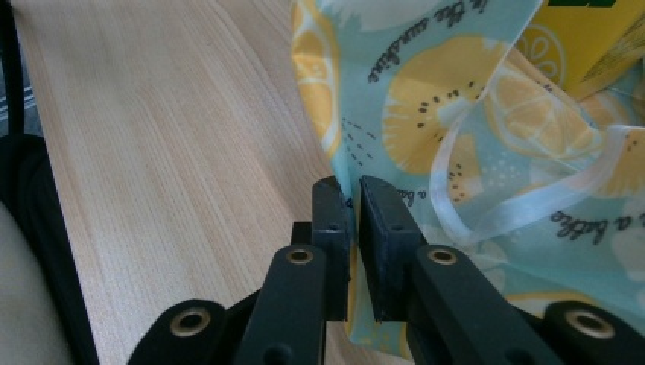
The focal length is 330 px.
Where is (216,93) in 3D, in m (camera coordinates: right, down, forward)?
(-0.055, -0.047, 0.172)

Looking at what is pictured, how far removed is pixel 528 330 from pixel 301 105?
137mm

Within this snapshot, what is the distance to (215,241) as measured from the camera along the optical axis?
0.449ft

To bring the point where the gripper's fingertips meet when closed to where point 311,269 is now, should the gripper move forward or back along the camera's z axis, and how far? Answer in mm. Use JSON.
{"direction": "back", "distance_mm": 46}

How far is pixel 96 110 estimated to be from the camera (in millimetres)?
172

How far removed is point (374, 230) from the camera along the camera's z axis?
0.08 metres

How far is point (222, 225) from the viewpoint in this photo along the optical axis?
5.50 inches

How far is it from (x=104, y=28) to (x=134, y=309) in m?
0.17

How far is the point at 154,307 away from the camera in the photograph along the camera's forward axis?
12.6 cm

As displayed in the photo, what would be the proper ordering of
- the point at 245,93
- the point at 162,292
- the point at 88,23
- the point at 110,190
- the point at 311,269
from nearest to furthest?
the point at 311,269 → the point at 162,292 → the point at 110,190 → the point at 245,93 → the point at 88,23

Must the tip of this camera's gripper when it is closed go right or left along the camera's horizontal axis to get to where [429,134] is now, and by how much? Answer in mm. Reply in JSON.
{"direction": "right", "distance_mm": 28}

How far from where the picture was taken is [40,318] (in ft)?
0.60

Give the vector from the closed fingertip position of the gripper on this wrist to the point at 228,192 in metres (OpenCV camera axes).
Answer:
(-0.050, -0.004, 0.034)

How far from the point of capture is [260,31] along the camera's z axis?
0.19 m

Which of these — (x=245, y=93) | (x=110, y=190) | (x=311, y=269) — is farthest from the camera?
(x=245, y=93)

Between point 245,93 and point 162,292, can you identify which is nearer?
point 162,292

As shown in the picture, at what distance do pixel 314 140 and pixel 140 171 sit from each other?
0.08m

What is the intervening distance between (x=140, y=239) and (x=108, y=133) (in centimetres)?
6.3

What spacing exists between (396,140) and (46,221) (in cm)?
23.2

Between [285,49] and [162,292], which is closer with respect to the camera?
[162,292]

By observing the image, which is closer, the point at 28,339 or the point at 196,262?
the point at 196,262

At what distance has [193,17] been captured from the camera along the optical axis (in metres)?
0.20

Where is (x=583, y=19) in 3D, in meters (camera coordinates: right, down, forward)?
(0.095, -0.060, 0.119)

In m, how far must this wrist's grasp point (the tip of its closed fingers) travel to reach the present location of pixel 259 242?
0.04

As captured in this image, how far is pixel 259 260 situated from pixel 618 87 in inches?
7.16

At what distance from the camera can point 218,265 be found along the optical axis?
13.2 cm

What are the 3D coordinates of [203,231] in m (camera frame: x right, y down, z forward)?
(-0.050, 0.020, 0.139)
